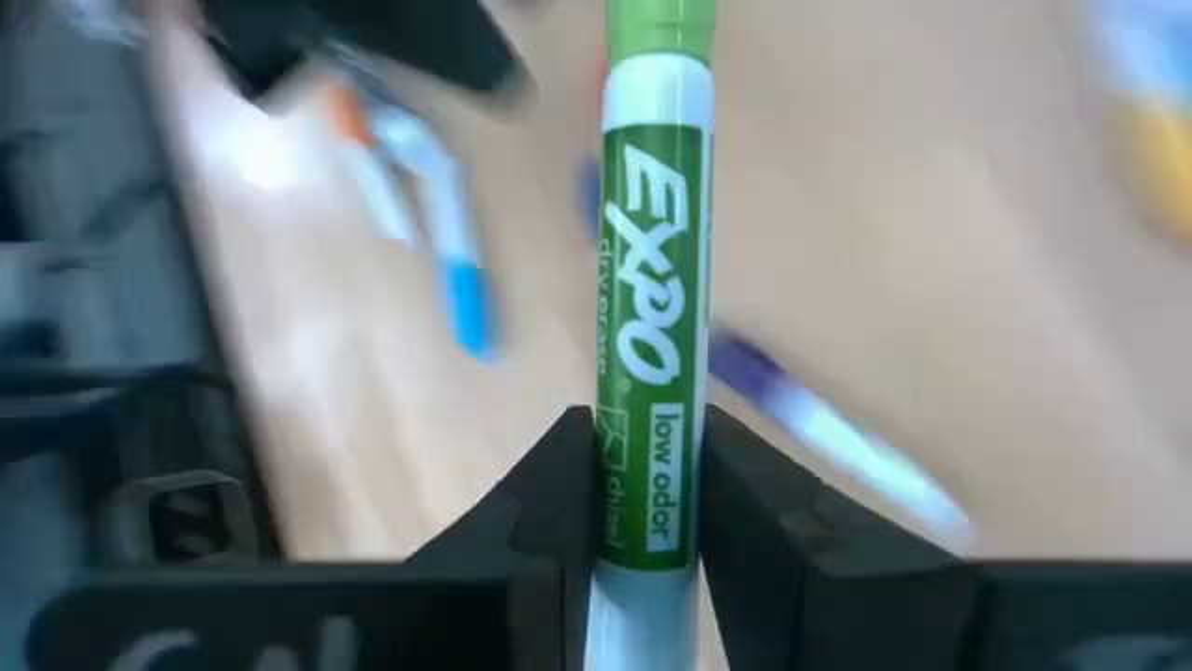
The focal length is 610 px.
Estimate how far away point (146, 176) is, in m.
0.357
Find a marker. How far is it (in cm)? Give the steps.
Position in the image: (656, 224)
Endpoints: (598, 333), (706, 336)
Span in the image = √((706 − 598)² + (336 − 333)²) = 108 px
Physical span ≈ 1.5 cm
Depth = focal length × physical span ÷ span in the image = 610 × 1.5 ÷ 108 = 8.5 cm
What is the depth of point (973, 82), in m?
0.168
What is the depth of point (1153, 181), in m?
0.149
